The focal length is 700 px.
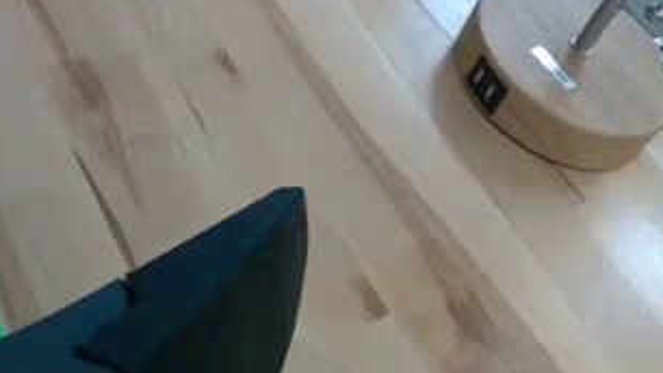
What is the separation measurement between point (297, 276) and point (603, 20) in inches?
13.67

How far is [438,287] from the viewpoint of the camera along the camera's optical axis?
0.334 meters

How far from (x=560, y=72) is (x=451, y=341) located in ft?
0.569

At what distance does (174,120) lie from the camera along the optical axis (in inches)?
13.70

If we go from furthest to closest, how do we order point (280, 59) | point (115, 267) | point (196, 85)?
point (280, 59)
point (196, 85)
point (115, 267)

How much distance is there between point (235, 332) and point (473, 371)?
0.820 ft

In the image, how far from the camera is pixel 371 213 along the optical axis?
347 millimetres

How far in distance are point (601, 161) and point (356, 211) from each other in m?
0.155

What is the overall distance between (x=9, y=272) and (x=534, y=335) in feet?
0.722

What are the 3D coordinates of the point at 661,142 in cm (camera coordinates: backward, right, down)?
(-43.9, 21.8, -2.8)

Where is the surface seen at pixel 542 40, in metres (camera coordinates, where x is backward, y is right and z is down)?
(-0.407, 0.127, -0.088)

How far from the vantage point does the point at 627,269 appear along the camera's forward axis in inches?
14.54

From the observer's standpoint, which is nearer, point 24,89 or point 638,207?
point 24,89

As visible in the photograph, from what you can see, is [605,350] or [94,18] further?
[94,18]

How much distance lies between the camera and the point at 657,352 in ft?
1.130

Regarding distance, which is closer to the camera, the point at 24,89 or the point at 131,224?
the point at 131,224

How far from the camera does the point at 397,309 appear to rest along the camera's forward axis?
32.3 cm

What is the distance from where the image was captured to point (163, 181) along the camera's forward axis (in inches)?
12.91

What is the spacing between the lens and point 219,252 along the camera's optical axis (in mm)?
86

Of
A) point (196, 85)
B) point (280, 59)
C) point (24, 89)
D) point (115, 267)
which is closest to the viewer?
point (115, 267)

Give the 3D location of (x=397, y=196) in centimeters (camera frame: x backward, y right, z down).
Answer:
(-35.8, 3.4, 0.5)

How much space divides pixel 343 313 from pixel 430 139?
11.6cm

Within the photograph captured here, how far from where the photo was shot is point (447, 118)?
0.397m
